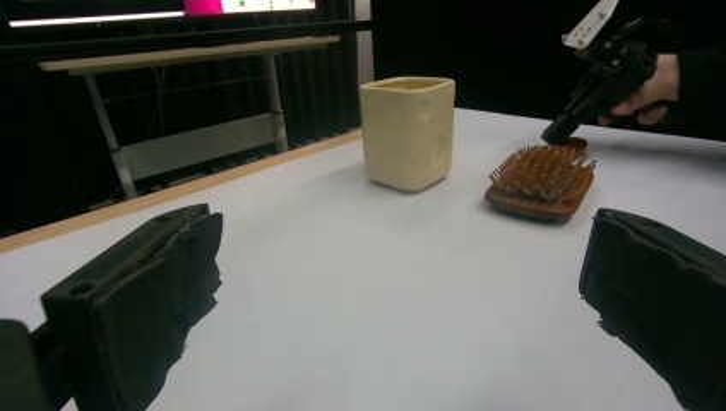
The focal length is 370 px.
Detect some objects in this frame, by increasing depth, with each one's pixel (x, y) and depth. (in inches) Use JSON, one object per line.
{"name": "wooden desk", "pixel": [339, 290], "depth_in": 10.5}
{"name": "wooden hairbrush", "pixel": [536, 182], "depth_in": 13.4}
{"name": "cream ceramic cup", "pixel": [406, 122], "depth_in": 14.4}
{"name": "wooden desk", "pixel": [134, 163], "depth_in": 61.9}

